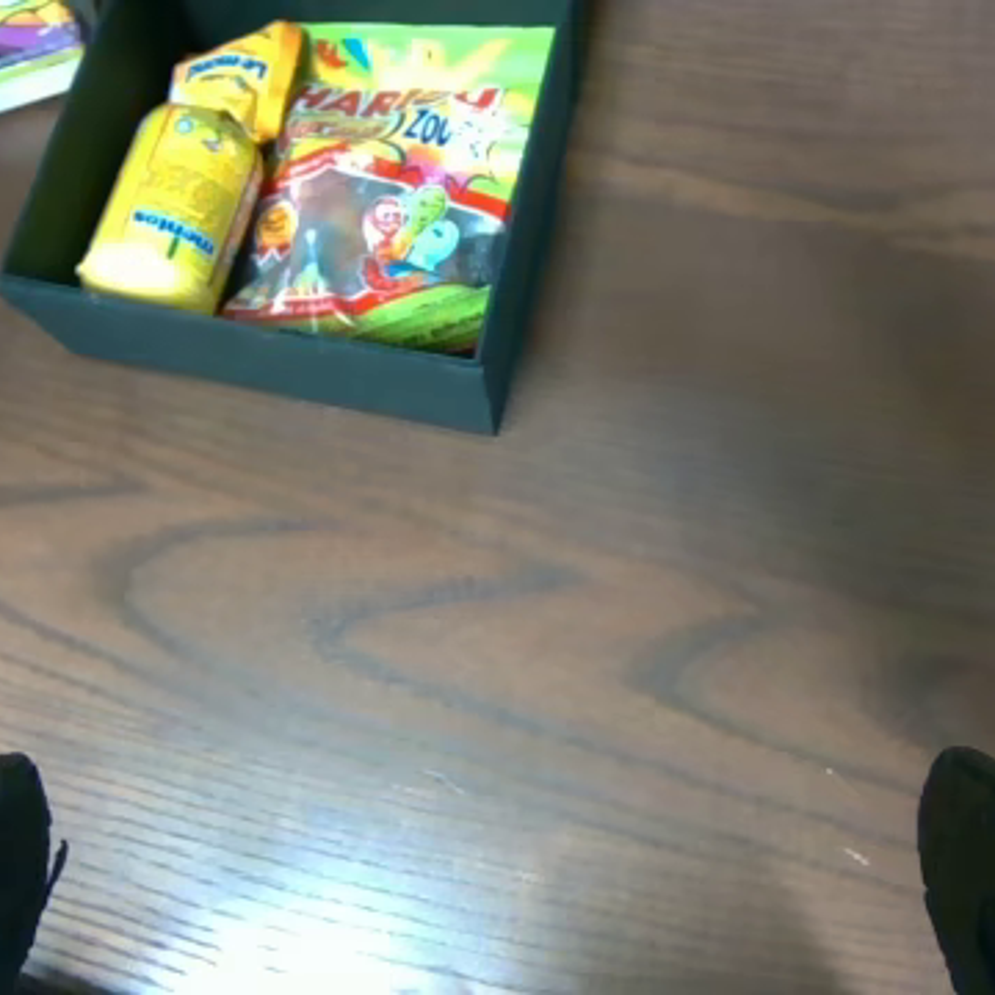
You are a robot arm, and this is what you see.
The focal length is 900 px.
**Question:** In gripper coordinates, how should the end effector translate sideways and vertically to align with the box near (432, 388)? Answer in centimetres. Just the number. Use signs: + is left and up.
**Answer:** +1.6, -3.7

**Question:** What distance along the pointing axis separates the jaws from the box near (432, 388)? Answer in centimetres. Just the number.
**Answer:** 26.4

